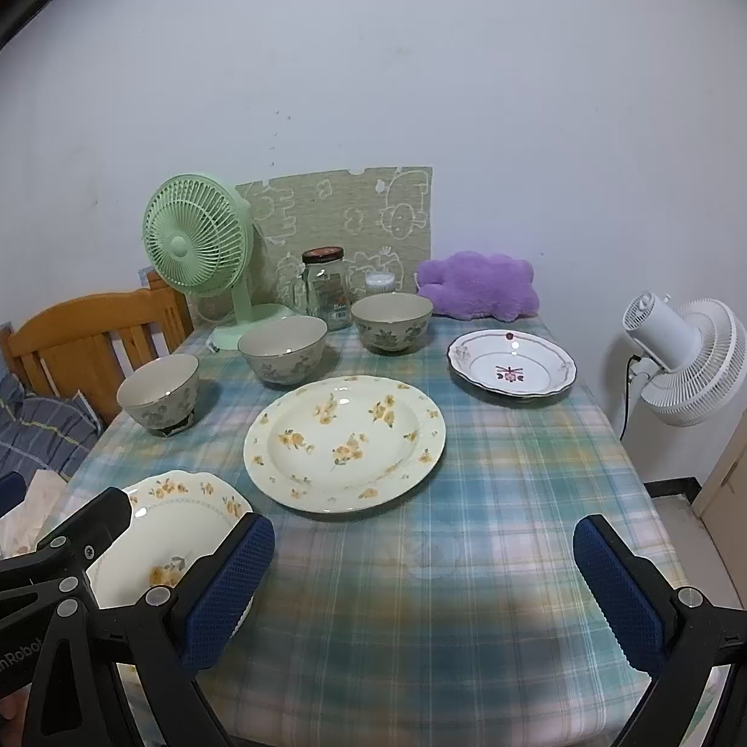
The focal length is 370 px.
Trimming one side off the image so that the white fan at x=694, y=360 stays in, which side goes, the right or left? left
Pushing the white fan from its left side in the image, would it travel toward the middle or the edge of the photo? the edge
